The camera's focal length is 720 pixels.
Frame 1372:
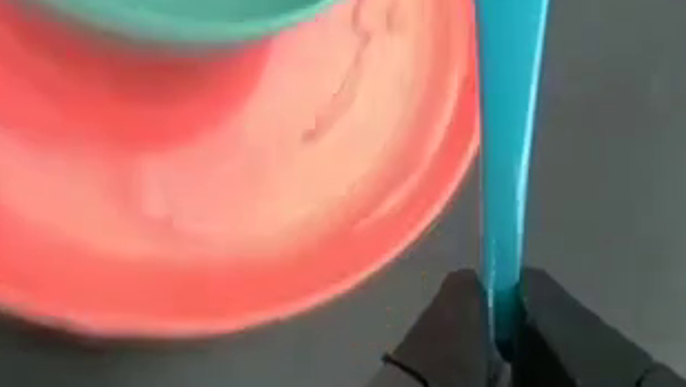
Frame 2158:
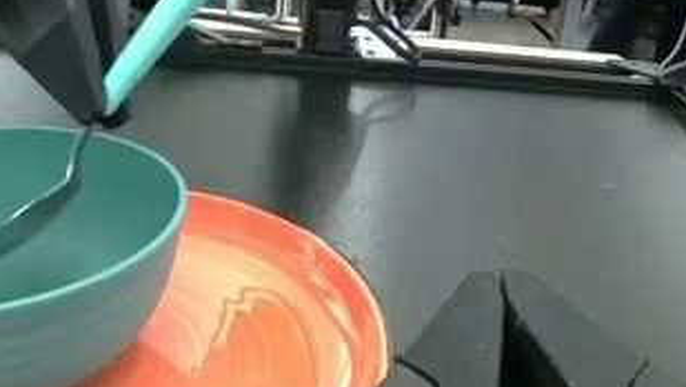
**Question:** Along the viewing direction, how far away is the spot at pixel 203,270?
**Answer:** 36.9 centimeters.

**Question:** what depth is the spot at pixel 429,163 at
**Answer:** 53.5 centimeters.

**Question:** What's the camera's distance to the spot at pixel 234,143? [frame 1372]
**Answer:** 26.5 centimeters.

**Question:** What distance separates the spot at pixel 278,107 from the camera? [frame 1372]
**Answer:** 27.5 centimeters.

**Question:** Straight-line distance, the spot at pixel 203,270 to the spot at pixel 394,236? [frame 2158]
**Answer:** 12.3 centimeters.

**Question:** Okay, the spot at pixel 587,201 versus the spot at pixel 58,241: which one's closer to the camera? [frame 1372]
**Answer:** The spot at pixel 58,241.

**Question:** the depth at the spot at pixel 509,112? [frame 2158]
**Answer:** 64.7 centimeters.

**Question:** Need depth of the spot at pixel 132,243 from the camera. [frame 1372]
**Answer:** 23.5 centimeters.

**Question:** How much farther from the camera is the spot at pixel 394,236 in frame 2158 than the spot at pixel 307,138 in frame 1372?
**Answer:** 16.1 centimeters.

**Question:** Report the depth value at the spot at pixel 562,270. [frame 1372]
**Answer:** 32.9 centimeters.

